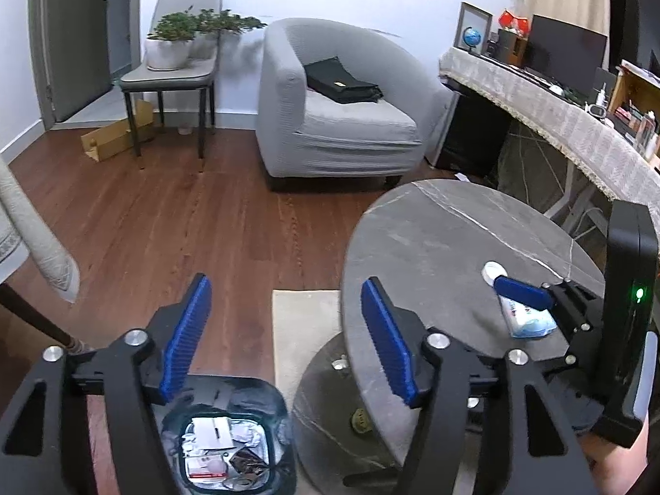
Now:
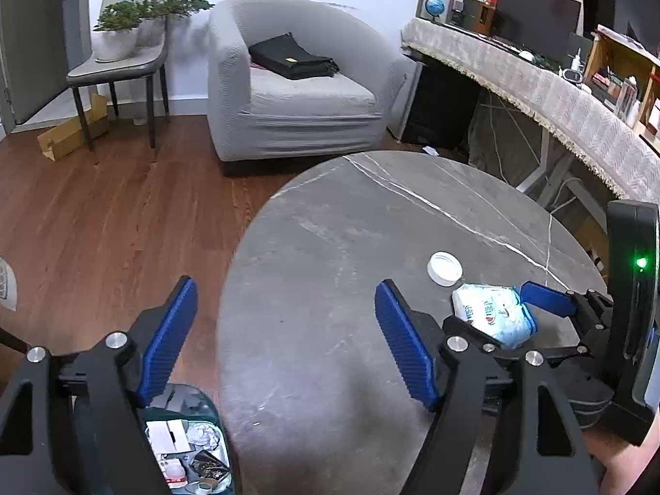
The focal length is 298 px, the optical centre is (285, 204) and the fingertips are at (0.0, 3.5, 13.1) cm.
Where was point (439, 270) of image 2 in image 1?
[491, 275]
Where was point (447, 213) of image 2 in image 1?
[493, 233]
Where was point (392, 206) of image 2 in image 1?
[452, 226]
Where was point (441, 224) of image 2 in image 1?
[490, 242]
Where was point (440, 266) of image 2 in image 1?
[492, 273]
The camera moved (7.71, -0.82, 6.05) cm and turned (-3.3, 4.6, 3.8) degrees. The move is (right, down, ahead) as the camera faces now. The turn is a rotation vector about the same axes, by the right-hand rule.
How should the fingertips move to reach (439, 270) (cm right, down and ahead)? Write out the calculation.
In image 1: (491, 275)
Lens distortion: too large to triangulate
Estimated depth ≈ 22.1 cm
Right of the camera ≈ 13.0 cm
Down from the camera ≈ 5.5 cm
Offset = (right, down, depth) − fingertips = (13.0, 5.5, 22.1) − (0.0, 3.5, 13.1) = (13.0, 2.0, 9.0) cm
Between the fingers? no
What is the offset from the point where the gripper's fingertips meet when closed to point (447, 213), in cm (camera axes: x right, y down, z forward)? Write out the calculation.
In image 1: (493, 233)
Lens distortion: too large to triangulate
Estimated depth ≈ 29.2 cm
Right of the camera ≈ 17.7 cm
Down from the camera ≈ 1.1 cm
Offset = (right, down, depth) − fingertips = (17.7, 1.1, 29.2) − (0.0, 3.5, 13.1) = (17.7, -2.4, 16.1) cm
Between the fingers? no
